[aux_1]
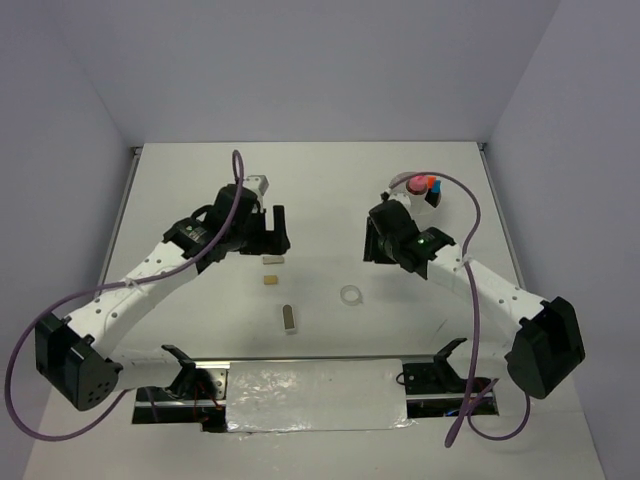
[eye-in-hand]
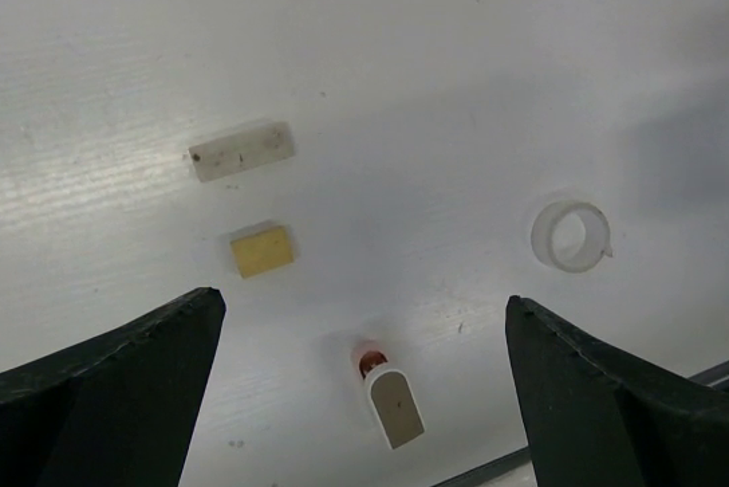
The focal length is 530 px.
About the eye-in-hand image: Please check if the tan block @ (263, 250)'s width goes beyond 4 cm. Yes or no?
no

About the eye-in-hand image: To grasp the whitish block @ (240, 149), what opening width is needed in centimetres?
approx. 2.2 cm

